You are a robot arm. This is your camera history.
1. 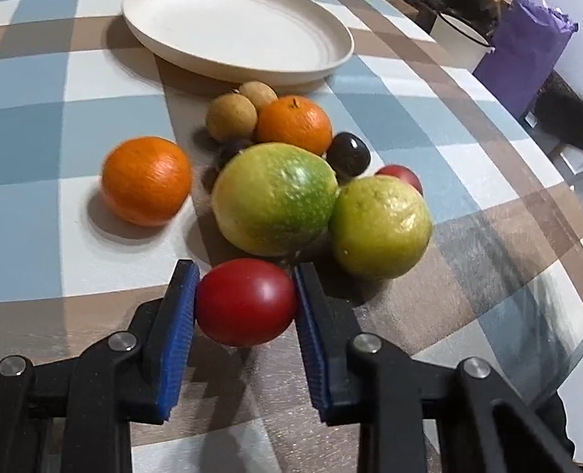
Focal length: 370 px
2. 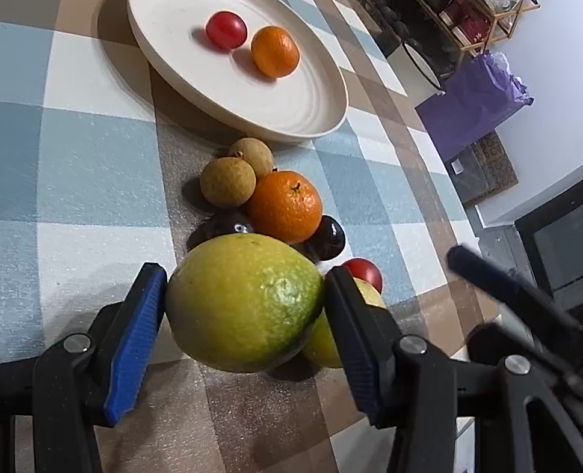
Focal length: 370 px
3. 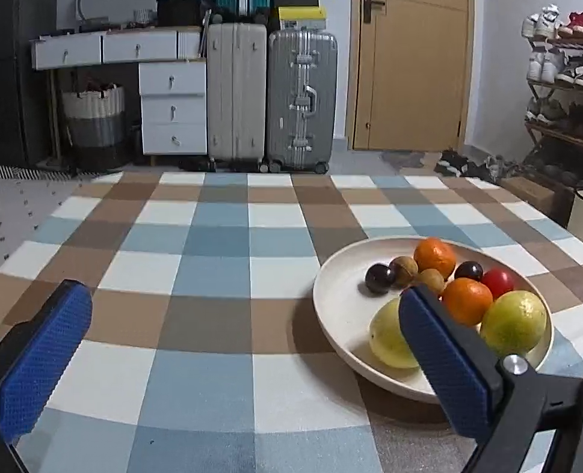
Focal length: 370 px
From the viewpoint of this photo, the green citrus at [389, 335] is 25.7 cm away.
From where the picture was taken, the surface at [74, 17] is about 201.5 cm away.
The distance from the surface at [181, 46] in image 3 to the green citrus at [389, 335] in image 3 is 209.3 cm.
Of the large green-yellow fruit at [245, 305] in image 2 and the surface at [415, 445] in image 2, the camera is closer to the surface at [415, 445] in image 2.
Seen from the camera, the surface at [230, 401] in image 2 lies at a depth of 19.2 cm.
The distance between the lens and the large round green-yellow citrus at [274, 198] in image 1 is 16.5 cm.
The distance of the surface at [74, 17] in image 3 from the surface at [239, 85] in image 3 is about 146.4 cm.
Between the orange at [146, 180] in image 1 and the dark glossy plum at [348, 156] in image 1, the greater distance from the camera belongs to the dark glossy plum.
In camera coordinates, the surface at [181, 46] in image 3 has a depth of 185.8 cm.
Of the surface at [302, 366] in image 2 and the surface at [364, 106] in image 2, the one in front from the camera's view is the surface at [302, 366] in image 2.
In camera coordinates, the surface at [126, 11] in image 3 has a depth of 203.9 cm.
